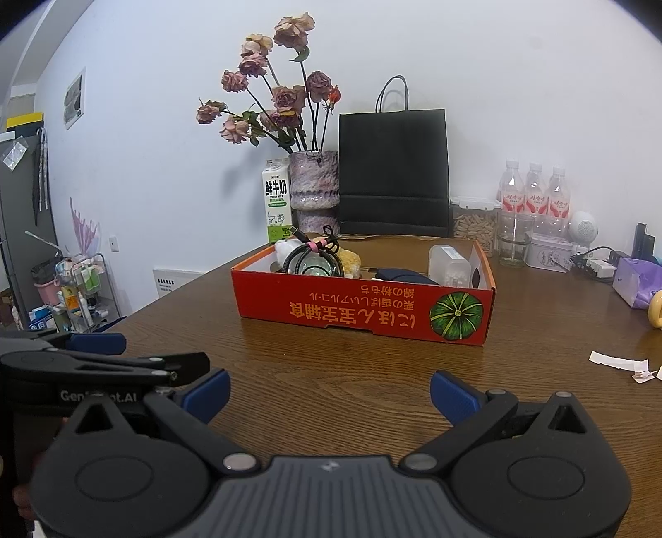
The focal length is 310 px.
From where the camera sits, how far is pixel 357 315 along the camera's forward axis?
35.9cm

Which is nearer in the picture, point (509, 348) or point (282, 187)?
point (509, 348)

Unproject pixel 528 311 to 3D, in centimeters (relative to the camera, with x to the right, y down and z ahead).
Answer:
(29.0, 2.0, 39.0)

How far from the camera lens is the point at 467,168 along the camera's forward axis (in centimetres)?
66.2

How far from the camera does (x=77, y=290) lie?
4.308 feet

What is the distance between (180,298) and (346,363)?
14.27 inches

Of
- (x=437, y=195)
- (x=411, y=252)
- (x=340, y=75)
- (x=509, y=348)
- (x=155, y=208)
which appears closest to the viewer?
(x=509, y=348)

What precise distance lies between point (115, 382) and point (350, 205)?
0.668 m

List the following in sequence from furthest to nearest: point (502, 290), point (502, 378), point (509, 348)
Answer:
point (502, 290), point (509, 348), point (502, 378)

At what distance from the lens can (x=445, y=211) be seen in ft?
2.035

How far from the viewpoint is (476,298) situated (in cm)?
29.9

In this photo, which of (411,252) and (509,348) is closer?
(509,348)

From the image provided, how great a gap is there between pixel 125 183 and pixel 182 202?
18.13 inches

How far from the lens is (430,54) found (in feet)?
1.853

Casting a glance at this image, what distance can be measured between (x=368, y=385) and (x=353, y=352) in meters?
0.059

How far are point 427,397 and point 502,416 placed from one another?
0.200 metres

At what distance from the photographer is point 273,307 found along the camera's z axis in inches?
15.66

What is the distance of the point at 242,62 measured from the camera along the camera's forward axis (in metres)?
0.491

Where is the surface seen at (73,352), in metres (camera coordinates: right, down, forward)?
(-0.132, 0.028, 0.114)

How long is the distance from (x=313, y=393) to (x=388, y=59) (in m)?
0.800

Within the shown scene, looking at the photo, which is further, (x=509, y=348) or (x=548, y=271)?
(x=548, y=271)

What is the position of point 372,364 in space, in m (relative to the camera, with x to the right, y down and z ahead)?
(0.041, 0.068, 0.312)

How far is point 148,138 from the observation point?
101.5 cm
